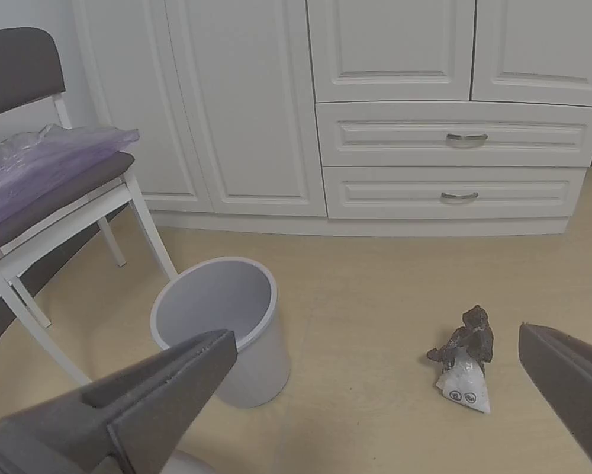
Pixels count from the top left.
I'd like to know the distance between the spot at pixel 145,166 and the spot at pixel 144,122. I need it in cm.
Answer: 16.9 centimetres
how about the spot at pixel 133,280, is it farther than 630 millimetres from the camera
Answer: Yep
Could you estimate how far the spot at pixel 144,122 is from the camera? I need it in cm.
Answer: 93.3 centimetres
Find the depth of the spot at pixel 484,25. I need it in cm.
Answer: 50.2 centimetres
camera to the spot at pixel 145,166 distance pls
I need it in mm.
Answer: 1048 millimetres
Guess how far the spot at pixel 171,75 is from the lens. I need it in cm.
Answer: 80.6 centimetres
